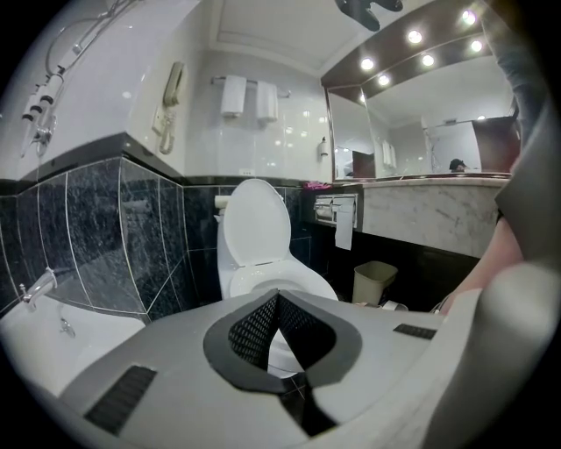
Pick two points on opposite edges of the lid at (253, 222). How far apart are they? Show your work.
True span ≈ 35.1 cm
Edge pixels: (224, 227), (289, 216)
Span in pixels = √((289 − 224)² + (227 − 216)²) = 66 px
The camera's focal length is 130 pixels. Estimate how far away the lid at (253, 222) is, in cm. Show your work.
Distance = focal length × true span ÷ span in pixels = 130 × 35.1 ÷ 66 = 69.1 cm
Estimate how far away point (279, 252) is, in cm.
71.0
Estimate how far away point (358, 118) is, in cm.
101.0
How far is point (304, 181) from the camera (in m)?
1.03
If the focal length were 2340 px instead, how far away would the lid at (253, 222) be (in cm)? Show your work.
Distance = focal length × true span ÷ span in pixels = 2340 × 35.1 ÷ 66 = 1244.5 cm
